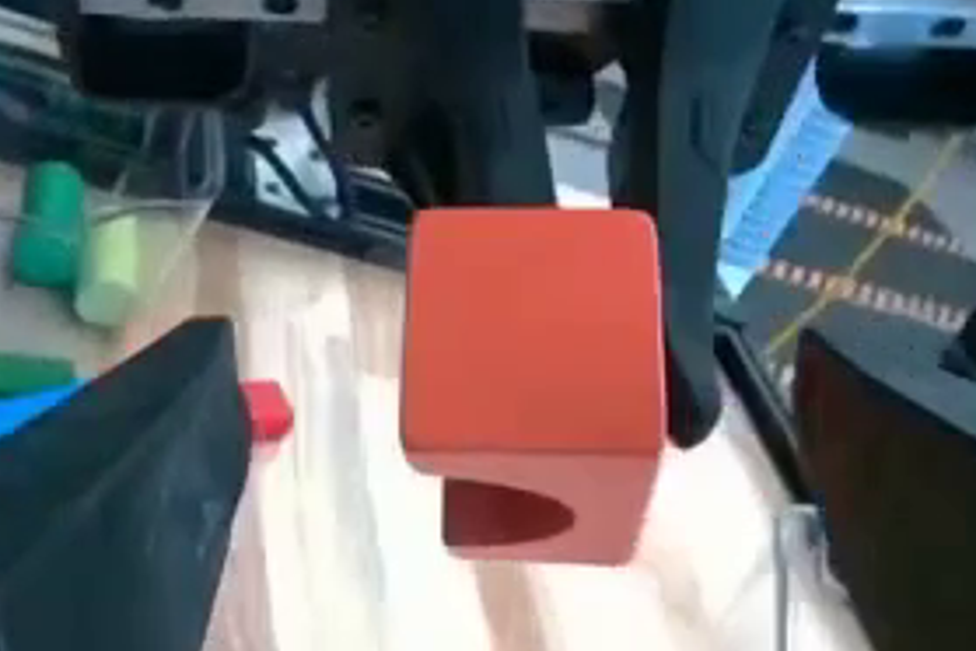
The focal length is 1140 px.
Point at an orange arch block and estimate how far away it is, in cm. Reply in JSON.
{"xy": [533, 278], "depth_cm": 13.2}
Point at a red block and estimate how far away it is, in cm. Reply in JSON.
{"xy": [285, 414], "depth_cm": 51.4}
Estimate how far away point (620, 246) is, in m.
0.13
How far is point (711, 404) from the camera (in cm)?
15.5
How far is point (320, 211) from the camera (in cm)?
66.8
